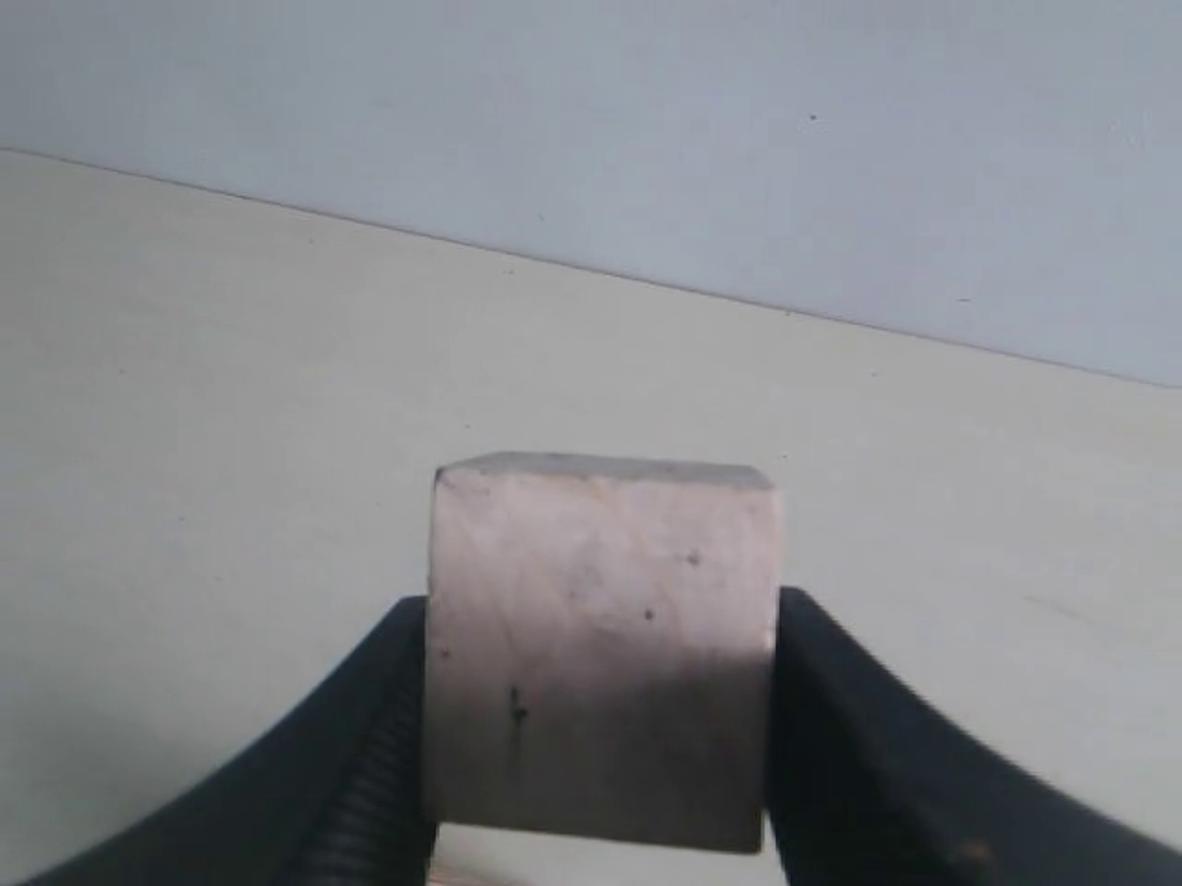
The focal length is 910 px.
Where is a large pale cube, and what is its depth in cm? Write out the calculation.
Pixel: (601, 610)
Edge pixels: (427, 638), (770, 660)
Size in the image = √((770 - 427)² + (660 - 638)²) = 344 px
Physical size ≈ 3.7 cm
Depth = focal length × physical size / size in the image = 910 × 3.7 / 344 = 9.8 cm
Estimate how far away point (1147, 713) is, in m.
0.447
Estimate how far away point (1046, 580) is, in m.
0.481
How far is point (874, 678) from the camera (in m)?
0.093
